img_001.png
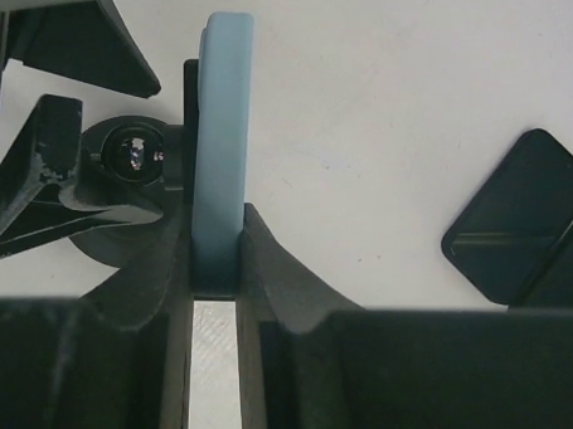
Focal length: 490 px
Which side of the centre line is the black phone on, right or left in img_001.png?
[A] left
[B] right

B

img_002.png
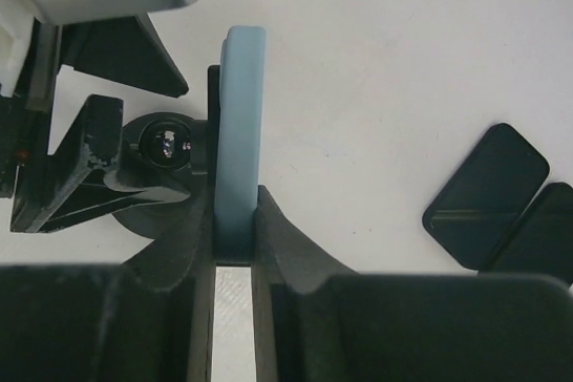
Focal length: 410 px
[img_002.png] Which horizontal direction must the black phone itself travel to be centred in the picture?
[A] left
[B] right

A

